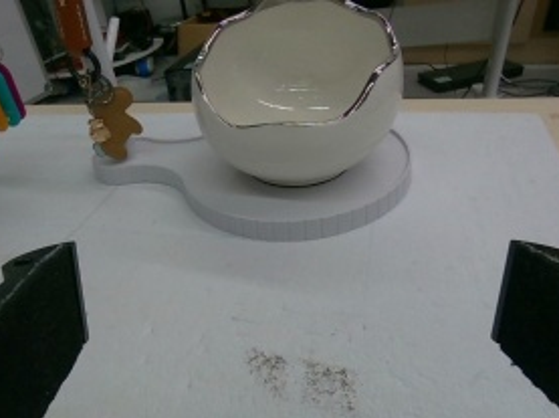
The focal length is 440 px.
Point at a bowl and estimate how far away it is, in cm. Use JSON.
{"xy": [297, 71], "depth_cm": 32.3}
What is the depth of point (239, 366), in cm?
20.5
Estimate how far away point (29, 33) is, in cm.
202.9
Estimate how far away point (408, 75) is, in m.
2.126
